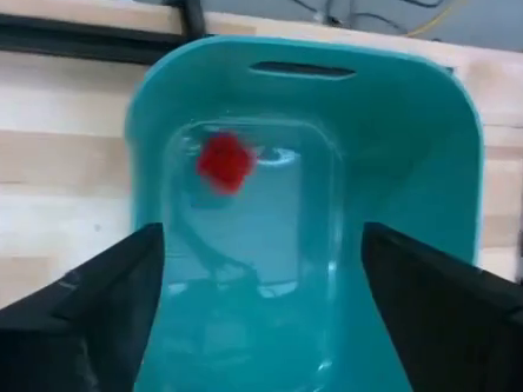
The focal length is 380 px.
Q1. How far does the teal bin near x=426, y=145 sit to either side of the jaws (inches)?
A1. 4.2 to the right

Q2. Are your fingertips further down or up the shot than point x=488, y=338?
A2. up

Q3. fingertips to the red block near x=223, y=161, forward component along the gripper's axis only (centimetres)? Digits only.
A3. 16.0

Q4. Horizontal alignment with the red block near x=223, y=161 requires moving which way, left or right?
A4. left

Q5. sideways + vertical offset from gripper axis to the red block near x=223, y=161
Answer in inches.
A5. 0.8 to the left and 1.1 down

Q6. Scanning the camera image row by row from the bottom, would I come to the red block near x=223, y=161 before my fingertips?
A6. no

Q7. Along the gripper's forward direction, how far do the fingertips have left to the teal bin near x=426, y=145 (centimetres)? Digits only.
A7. 13.1

